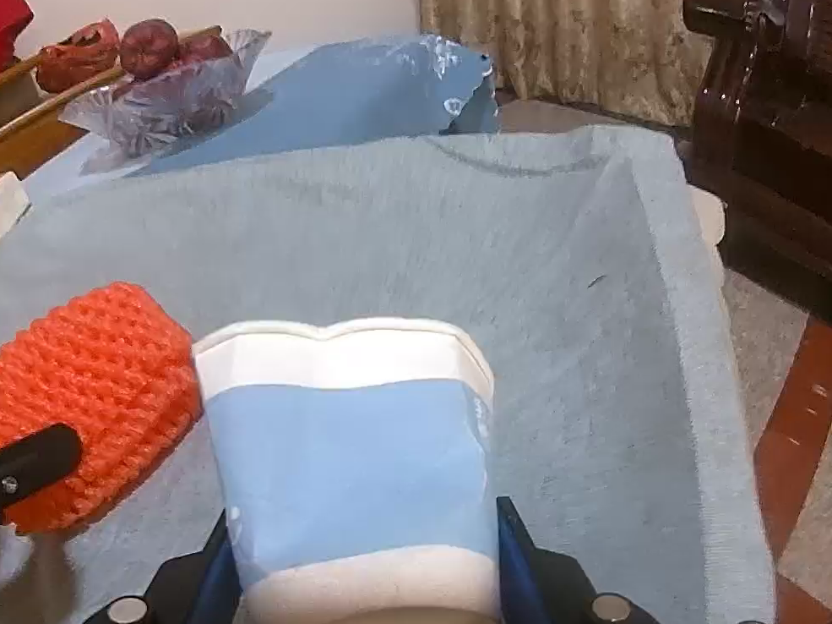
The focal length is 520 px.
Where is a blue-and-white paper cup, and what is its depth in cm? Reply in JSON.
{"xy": [351, 476], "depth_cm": 9.9}
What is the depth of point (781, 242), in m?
0.779
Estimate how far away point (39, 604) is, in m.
0.150
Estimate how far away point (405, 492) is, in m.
0.098
